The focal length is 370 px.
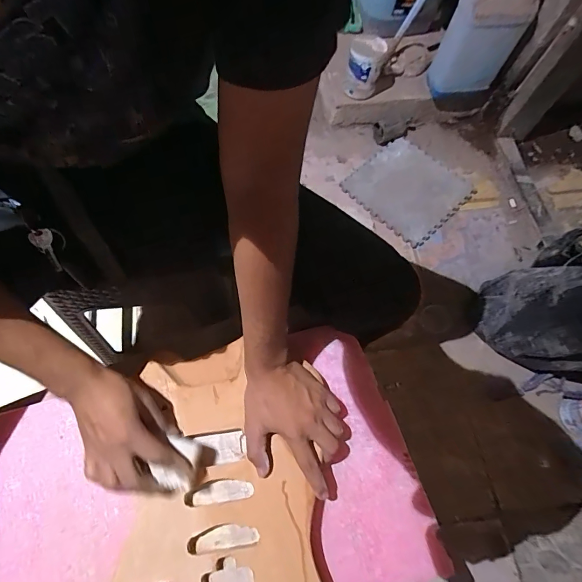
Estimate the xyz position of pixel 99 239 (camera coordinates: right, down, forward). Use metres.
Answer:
(-0.246, -0.064, 0.452)

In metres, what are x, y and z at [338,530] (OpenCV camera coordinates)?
(0.057, 0.299, 0.465)

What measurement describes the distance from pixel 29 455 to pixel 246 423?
1.006 ft

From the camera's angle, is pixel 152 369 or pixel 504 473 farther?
pixel 504 473

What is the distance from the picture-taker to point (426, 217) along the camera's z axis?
1166 mm

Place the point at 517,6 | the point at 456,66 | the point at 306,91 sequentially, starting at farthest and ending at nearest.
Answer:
the point at 456,66 > the point at 517,6 > the point at 306,91

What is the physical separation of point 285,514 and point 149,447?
0.18 metres

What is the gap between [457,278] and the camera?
1.11 metres

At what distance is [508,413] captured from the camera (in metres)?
0.94

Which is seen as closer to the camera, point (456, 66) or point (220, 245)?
point (220, 245)

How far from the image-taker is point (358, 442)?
508mm

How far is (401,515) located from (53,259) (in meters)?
0.54

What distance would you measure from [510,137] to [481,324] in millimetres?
643

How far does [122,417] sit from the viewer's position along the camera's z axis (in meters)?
0.38

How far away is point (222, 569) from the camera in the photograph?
1.353 ft

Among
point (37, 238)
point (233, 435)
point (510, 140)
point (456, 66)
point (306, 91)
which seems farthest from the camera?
point (510, 140)

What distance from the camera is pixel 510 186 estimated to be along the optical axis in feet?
4.03

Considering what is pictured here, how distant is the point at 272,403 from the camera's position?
44.4 centimetres

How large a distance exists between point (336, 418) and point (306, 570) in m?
0.17

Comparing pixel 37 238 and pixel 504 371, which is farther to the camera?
pixel 504 371

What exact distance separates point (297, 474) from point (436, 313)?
29.06 inches

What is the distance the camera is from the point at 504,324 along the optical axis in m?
0.96

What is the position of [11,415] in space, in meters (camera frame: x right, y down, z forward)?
(-0.394, 0.176, 0.479)
